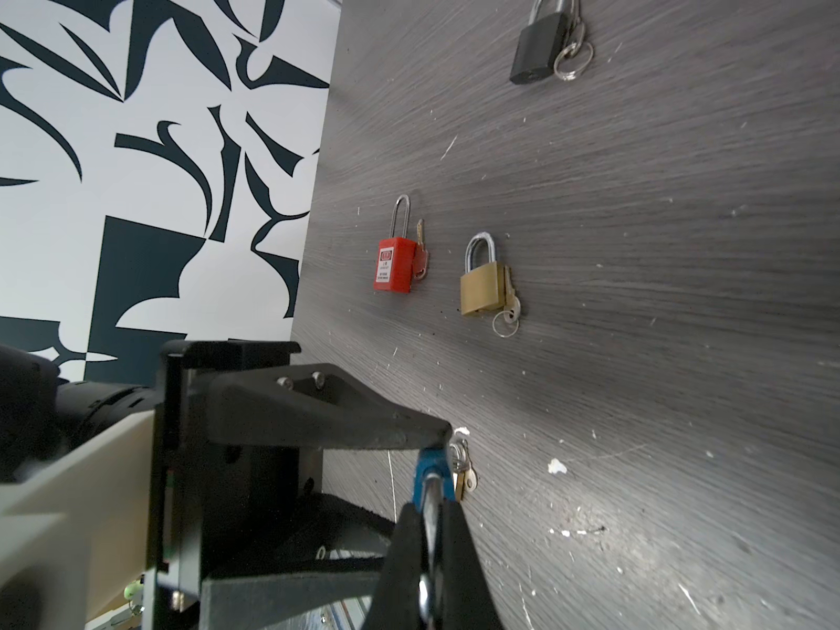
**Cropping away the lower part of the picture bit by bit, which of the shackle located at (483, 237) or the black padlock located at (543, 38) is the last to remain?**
the black padlock

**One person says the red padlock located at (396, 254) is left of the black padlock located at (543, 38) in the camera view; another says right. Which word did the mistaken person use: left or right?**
right

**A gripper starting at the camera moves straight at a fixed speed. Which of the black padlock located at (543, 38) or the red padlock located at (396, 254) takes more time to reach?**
the red padlock

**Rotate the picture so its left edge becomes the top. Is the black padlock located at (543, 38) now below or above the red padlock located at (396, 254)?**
below

